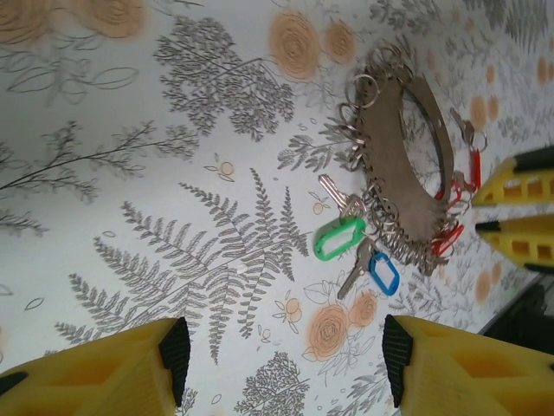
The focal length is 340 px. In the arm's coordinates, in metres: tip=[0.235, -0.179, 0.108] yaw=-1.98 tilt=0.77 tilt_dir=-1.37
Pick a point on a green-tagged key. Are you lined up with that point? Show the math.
Green-tagged key: at (338, 238)
Spot straight below the gripper: (167, 272)
Offset right in the image ≈ 0.122 m
Offset up in the image ≈ 0.006 m
Image right, in the arm's axes = (cos(yaw), sin(yaw)) = (cos(-1.98), sin(-1.98)) = (-0.398, -0.917)
Image up, in the arm's axes = (-sin(yaw), cos(yaw)) = (0.917, -0.398)
Move = offset right × image right + offset up × image up = 0.122 × (-0.398, -0.917) + 0.006 × (0.917, -0.398) = (-0.043, -0.114) m
Goal = tip + move = (0.235, -0.179) + (-0.043, -0.114) = (0.192, -0.293) m
Distance to move = √((-0.043)² + (-0.114)²) = 0.122 m
Lined up (within 0.02 m)? 0.122 ≥ 0.02, so no
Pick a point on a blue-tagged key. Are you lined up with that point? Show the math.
Blue-tagged key: at (383, 273)
Spot straight below the gripper: (167, 272)
Offset right in the image ≈ 0.178 m
Offset up in the image ≈ -0.029 m
Image right, in the arm's axes = (cos(yaw), sin(yaw)) = (cos(-1.98), sin(-1.98)) = (-0.398, -0.917)
Image up, in the arm's axes = (-sin(yaw), cos(yaw)) = (0.917, -0.398)
Move = offset right × image right + offset up × image up = 0.178 × (-0.398, -0.917) + (-0.029) × (0.917, -0.398) = (-0.097, -0.152) m
Goal = tip + move = (0.235, -0.179) + (-0.097, -0.152) = (0.138, -0.331) m
Distance to move = √((-0.097)² + (-0.152)²) = 0.180 m
Lined up (within 0.02 m)? 0.180 ≥ 0.02, so no
